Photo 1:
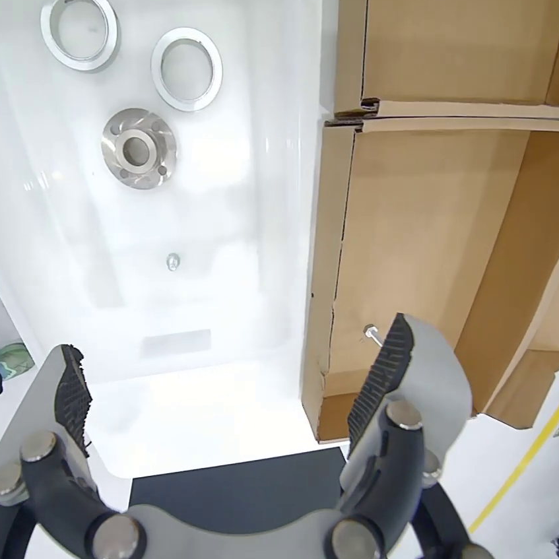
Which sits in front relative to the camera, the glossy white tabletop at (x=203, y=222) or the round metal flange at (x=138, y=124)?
the round metal flange
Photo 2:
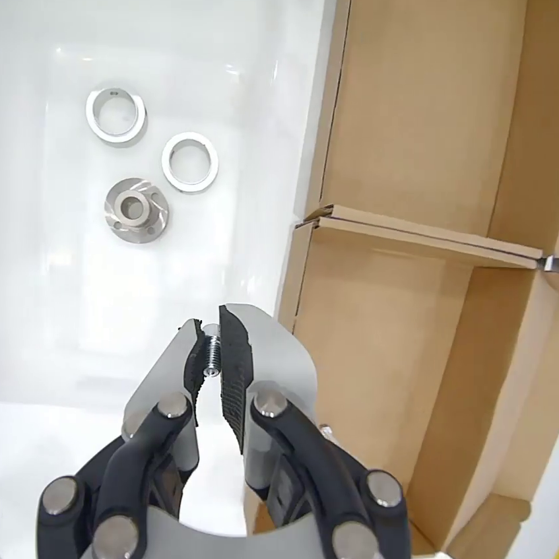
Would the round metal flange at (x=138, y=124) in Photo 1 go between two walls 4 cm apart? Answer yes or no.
no
